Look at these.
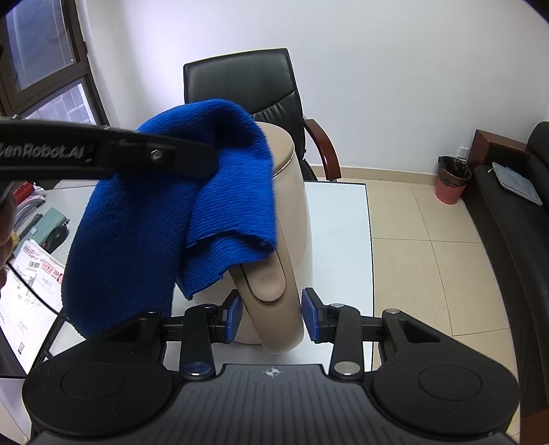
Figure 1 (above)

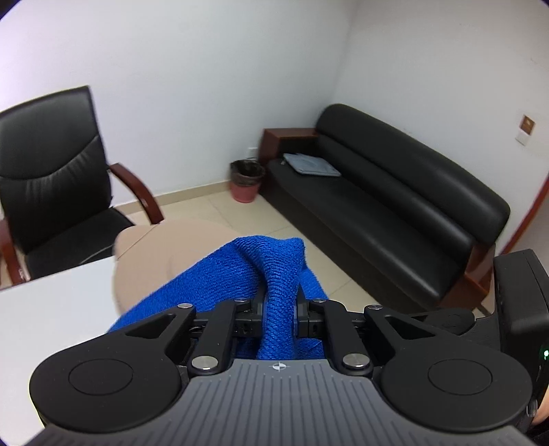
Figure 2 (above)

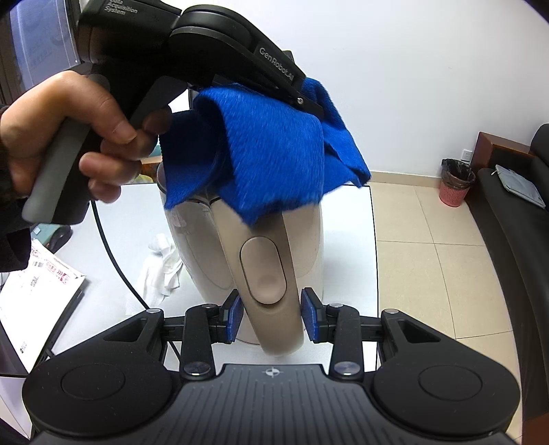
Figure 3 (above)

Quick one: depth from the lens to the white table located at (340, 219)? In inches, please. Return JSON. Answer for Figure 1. {"answer_in": 17.2}
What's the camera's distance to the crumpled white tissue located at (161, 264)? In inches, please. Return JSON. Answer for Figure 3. {"answer_in": 15.2}
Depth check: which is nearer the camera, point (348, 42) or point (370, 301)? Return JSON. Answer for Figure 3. {"answer": "point (370, 301)"}
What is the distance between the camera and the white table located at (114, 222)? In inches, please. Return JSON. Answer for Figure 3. {"answer_in": 21.1}
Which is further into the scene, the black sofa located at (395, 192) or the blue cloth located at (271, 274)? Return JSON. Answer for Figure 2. {"answer": "black sofa"}
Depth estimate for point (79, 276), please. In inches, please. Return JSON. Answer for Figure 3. {"answer_in": 15.3}
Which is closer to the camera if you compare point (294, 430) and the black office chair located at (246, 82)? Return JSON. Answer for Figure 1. {"answer": "point (294, 430)"}
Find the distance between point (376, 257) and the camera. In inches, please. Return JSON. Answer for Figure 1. {"answer_in": 50.1}
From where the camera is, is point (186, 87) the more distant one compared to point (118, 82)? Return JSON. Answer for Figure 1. {"answer": false}
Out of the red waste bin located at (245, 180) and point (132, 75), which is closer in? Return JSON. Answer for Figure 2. {"answer": "point (132, 75)"}
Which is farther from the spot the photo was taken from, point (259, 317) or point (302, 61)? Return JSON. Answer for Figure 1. {"answer": "point (302, 61)"}
